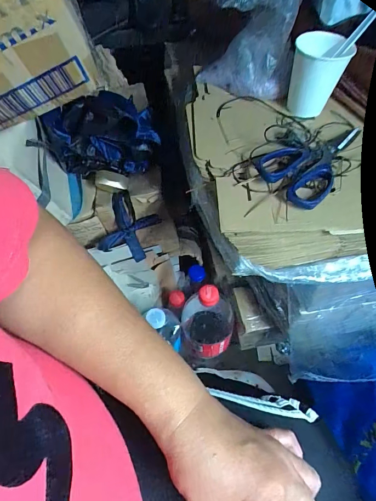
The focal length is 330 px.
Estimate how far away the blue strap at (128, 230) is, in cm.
55.8
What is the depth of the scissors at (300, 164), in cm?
41.9
